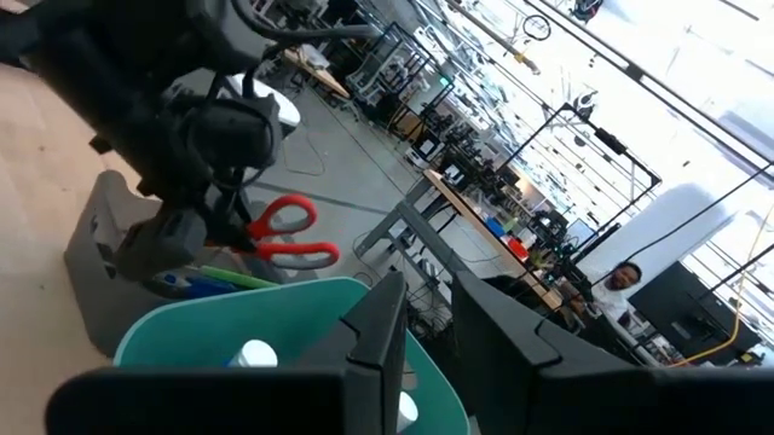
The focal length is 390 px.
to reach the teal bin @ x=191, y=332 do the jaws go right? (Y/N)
N
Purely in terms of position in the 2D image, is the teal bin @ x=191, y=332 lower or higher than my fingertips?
lower
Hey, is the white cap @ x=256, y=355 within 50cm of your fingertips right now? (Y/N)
Y
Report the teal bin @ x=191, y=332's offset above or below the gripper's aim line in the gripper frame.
9.5cm down
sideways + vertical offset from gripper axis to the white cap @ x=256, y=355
9.9cm left and 12.0cm down
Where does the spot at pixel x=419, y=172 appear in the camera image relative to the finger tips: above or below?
above
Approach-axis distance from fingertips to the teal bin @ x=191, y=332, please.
10.5cm
